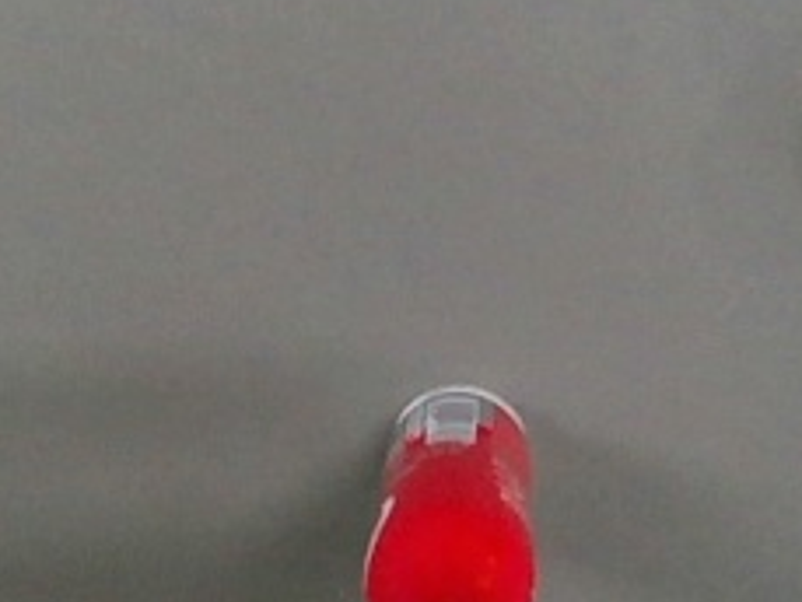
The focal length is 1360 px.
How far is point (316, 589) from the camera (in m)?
0.53
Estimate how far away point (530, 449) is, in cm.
51.0
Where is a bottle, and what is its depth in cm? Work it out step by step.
Location: (450, 575)
Edge pixels: (365, 577), (534, 577)
Size in the image = 534 - 365 = 169 px
Actual size ≈ 4.8 cm
Distance from the camera = focal length · actual size / size in the image = 1360 · 4.8 / 169 = 38.6 cm
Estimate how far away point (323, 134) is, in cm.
47.9
